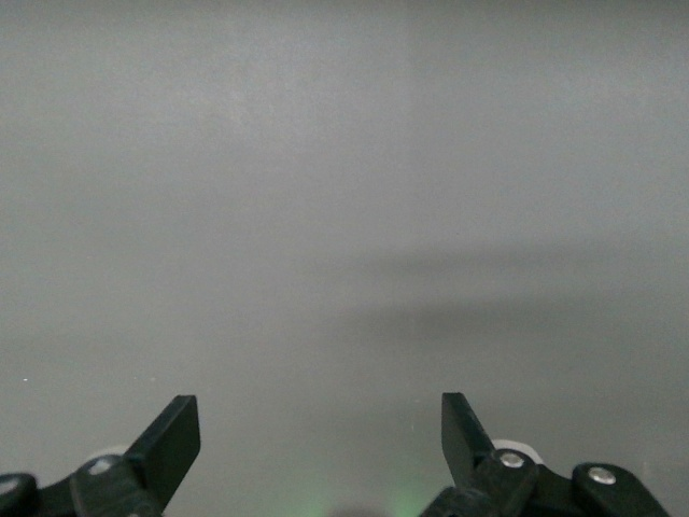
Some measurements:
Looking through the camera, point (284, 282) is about fifty-seven centimetres away.
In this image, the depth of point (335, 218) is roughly fifty-five centimetres.
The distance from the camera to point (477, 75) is fifty centimetres.
